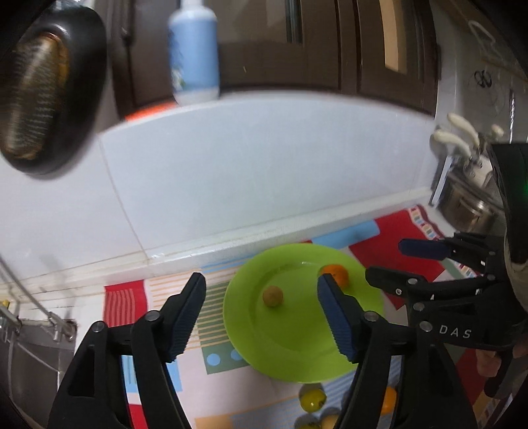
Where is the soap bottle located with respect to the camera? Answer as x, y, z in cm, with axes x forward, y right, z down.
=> (18.6, -7.2, -15.2)
